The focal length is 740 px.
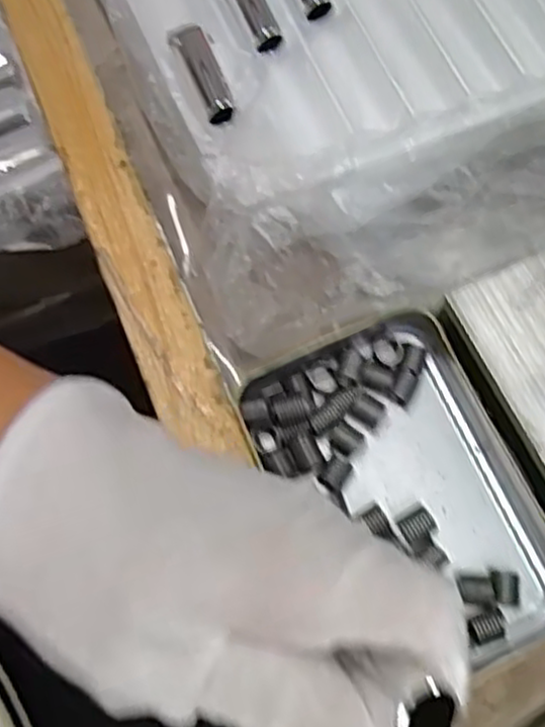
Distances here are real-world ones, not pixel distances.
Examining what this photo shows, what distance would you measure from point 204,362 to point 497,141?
164 mm

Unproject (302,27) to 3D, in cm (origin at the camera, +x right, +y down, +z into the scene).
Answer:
(1.5, -16.3, 34.0)

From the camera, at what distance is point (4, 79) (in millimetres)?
524

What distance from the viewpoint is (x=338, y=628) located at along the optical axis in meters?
0.183

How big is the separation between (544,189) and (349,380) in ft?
0.436

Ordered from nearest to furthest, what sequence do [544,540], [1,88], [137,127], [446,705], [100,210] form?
1. [446,705]
2. [544,540]
3. [100,210]
4. [137,127]
5. [1,88]

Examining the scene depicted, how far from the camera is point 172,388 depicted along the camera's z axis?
0.990 ft

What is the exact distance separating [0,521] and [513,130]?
26.1 centimetres

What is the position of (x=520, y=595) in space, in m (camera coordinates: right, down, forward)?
(0.097, 0.088, 0.296)

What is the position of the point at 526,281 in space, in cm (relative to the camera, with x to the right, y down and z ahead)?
(9.9, -3.2, 28.1)

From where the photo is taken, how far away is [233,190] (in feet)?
0.953

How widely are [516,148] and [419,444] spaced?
0.141m

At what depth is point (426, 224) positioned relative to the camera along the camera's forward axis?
13.03 inches

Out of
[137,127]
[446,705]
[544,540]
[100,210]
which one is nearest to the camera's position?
[446,705]

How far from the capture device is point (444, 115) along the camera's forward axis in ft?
1.035

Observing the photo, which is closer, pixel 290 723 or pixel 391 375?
pixel 290 723

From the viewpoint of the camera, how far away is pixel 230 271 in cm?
28.5

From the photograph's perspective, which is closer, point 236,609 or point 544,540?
point 236,609

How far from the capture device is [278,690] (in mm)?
185

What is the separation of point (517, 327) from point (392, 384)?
2.30 inches

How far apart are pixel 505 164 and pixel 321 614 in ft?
0.752

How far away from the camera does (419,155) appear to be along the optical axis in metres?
0.309

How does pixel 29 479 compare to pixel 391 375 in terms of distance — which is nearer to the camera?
pixel 29 479
